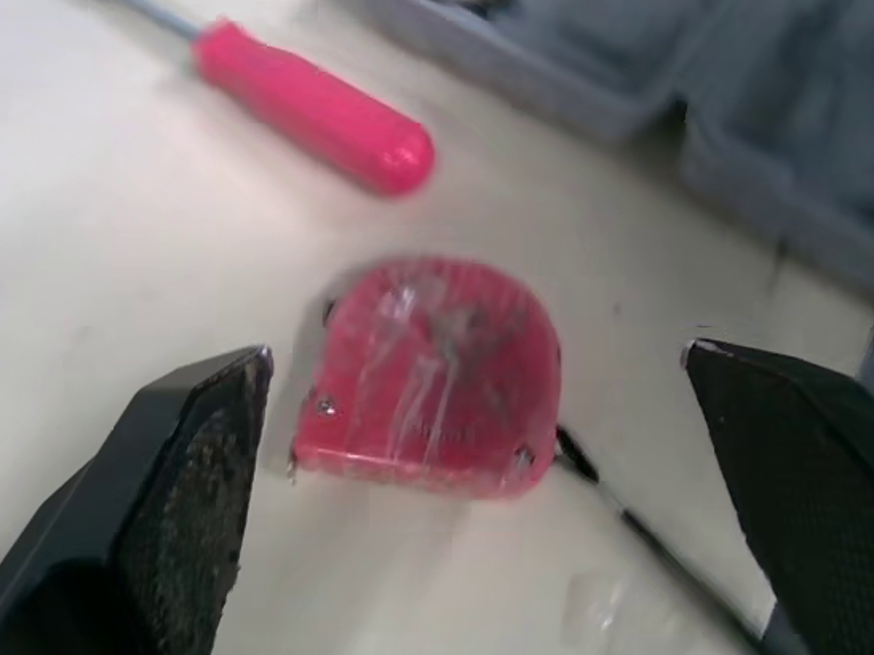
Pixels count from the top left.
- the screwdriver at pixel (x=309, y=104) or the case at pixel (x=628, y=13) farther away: case
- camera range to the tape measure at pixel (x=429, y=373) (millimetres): 143
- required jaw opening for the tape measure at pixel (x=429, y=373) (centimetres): 5
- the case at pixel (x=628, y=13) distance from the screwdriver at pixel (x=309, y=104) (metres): 0.11
